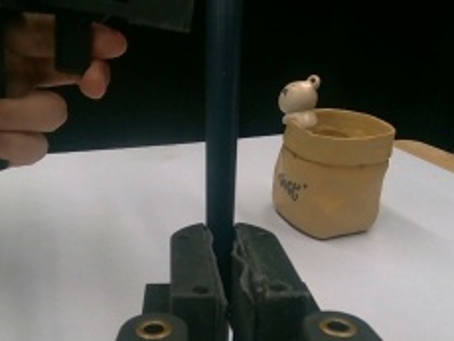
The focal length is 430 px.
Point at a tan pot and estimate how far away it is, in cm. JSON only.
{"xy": [332, 160], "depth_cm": 28.3}
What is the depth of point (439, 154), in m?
0.548
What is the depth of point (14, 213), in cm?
34.9
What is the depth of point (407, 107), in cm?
122.0
